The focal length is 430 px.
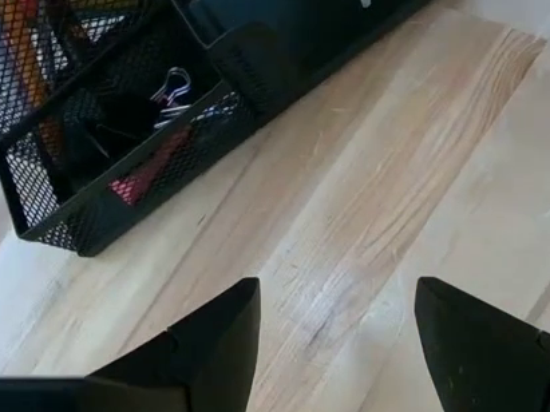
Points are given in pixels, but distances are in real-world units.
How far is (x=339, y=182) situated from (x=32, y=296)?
0.157 meters

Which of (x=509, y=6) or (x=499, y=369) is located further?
(x=509, y=6)

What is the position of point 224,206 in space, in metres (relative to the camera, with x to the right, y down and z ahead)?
(-0.021, 0.000, 0.188)

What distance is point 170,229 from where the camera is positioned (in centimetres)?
19.5

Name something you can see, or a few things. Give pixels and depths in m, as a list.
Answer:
- organizer [99, 153]: 0.208 m

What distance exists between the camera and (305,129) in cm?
18.5

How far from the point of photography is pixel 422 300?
0.098m

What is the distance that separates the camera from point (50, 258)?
0.707 ft

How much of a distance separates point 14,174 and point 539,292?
0.685 ft

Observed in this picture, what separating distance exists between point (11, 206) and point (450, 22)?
0.193 meters

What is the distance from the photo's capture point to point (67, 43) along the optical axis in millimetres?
180

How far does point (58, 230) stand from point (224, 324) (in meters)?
0.139

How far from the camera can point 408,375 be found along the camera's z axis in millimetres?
140

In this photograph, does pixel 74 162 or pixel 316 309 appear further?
pixel 74 162

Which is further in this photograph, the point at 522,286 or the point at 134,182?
the point at 134,182

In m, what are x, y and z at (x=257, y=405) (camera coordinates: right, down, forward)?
(-0.006, 0.073, 0.156)

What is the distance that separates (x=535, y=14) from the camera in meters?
0.162

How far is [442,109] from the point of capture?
16.5 centimetres
